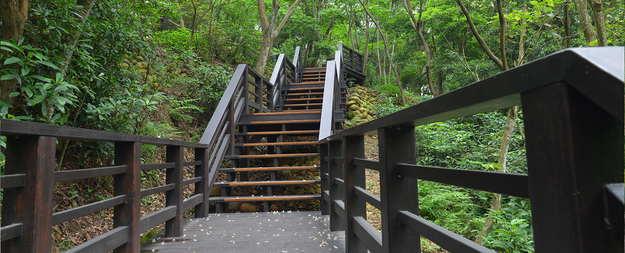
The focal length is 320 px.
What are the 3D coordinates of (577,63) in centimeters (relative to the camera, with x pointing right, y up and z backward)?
(37, 9, -45)

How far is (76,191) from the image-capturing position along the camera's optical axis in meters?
2.85

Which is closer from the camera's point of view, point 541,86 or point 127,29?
point 541,86

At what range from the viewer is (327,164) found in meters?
3.69

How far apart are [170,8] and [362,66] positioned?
10376mm

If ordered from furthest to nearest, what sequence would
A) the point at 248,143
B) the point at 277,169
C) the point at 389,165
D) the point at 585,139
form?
the point at 248,143 → the point at 277,169 → the point at 389,165 → the point at 585,139

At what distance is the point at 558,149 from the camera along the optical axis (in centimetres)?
49

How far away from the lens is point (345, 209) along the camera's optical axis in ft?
7.43

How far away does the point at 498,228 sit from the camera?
11.3 ft

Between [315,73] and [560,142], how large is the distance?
10.9 meters

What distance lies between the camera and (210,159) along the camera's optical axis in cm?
397

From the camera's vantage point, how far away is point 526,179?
0.62m

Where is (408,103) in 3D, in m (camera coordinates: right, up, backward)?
(3.28, 0.78, -10.83)

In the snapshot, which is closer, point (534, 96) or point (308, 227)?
point (534, 96)

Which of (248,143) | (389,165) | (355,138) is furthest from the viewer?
(248,143)

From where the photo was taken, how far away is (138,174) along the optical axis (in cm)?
205

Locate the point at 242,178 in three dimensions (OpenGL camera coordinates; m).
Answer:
(-1.01, -0.75, -4.56)

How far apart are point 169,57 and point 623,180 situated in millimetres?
5579

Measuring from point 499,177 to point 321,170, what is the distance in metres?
3.10

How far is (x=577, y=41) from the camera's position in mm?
4930

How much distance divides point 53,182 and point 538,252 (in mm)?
1703

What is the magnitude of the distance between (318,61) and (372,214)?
15377 millimetres

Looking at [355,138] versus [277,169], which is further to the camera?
[277,169]
